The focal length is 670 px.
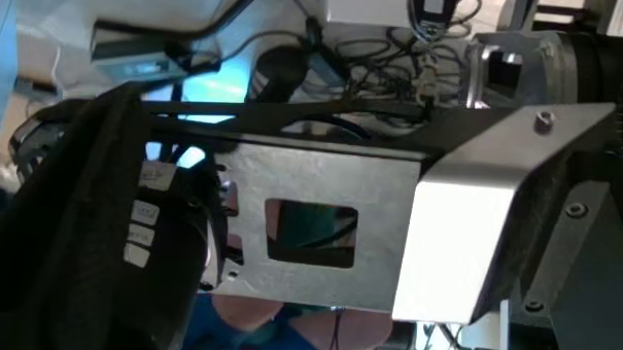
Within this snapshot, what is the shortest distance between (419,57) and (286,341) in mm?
757

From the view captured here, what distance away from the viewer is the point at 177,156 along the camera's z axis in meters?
0.364

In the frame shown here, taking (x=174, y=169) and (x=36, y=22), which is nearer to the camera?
(x=174, y=169)

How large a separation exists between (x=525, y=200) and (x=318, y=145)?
11.3 cm

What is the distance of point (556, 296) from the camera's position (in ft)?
1.332

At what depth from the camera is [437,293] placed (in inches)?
15.91

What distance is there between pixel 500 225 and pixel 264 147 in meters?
0.133

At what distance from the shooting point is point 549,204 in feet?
1.185

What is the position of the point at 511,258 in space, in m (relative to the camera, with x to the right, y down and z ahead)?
(0.116, 0.049, 0.389)

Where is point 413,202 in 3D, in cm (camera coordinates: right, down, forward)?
(5.4, 1.4, 36.1)

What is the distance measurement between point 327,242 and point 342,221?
1.9 centimetres

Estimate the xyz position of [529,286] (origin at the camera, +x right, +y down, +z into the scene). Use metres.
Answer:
(0.133, 0.069, 0.409)

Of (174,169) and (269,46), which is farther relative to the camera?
(269,46)

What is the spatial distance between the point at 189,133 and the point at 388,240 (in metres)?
0.129

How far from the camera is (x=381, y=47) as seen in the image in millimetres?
1396

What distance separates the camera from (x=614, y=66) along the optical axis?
41.5 cm

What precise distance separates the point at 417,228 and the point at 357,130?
6.3 centimetres

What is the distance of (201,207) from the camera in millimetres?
367

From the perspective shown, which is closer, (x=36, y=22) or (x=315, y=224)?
(x=315, y=224)

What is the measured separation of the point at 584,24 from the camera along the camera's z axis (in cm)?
74.1

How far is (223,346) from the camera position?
57.74 inches
